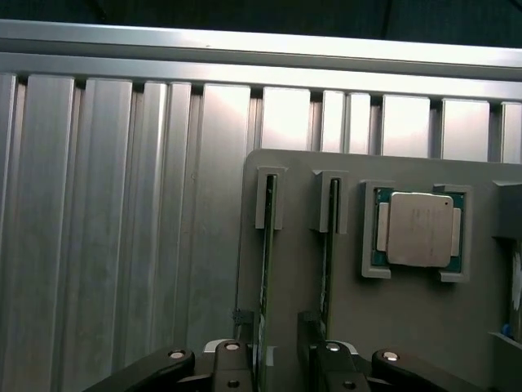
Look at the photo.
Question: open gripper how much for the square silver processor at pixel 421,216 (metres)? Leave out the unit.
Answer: 0.04

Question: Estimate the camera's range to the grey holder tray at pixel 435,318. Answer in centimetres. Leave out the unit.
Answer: 20

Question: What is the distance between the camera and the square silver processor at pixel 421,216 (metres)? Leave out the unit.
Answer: 0.19

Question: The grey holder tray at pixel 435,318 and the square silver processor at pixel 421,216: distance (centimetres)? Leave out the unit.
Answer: 7

